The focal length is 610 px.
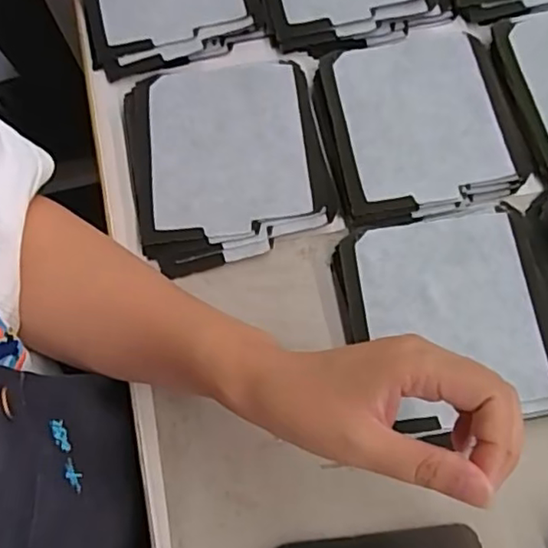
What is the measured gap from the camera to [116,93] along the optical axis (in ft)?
1.501

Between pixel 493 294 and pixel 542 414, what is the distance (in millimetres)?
79

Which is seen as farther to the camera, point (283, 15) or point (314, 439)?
point (283, 15)

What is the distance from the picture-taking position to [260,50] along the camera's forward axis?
0.476 m

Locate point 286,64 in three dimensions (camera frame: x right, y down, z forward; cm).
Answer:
(1.0, -16.0, 46.6)

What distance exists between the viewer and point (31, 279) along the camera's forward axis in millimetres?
354

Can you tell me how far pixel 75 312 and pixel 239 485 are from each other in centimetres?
14.1

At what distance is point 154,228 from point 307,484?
195mm

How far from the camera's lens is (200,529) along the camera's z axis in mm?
357

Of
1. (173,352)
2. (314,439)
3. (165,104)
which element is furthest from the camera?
(165,104)

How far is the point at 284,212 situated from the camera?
1.367 feet

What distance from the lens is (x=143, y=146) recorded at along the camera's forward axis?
441 mm

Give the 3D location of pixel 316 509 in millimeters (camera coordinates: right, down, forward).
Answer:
(26, 141, 358)

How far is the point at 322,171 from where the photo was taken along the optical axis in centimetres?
43.1

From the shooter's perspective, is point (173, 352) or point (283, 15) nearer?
point (173, 352)

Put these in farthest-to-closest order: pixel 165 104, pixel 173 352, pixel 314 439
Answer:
pixel 165 104
pixel 173 352
pixel 314 439

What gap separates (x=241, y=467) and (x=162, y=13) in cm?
33.7

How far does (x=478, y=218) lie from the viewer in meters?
0.411

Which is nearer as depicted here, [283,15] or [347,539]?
[347,539]

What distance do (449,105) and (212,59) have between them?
18.3 cm

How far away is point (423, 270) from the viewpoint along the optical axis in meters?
0.396

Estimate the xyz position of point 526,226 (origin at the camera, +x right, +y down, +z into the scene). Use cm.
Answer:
(17.6, -3.3, 41.1)

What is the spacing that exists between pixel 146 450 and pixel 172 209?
159 millimetres
